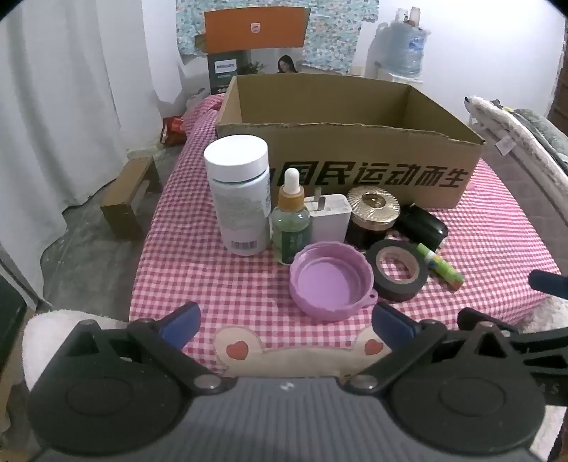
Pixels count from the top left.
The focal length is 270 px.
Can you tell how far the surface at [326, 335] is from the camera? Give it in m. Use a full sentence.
The depth of the surface at [326, 335] is 0.205 m.
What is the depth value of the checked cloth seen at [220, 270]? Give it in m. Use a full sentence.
Seen from the camera, the checked cloth seen at [220, 270] lies at a depth of 0.248 m.
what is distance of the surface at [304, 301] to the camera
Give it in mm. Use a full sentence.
Measured from the camera, the surface at [304, 301] is 206 mm away.
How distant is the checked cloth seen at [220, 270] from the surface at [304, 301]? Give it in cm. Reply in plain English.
Straight-line distance, the surface at [304, 301] to the checked cloth seen at [220, 270]: 9.0 cm.
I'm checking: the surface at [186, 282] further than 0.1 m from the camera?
yes
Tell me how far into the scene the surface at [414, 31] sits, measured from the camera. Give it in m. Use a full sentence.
The camera sees the surface at [414, 31] at a depth of 1.138 m.
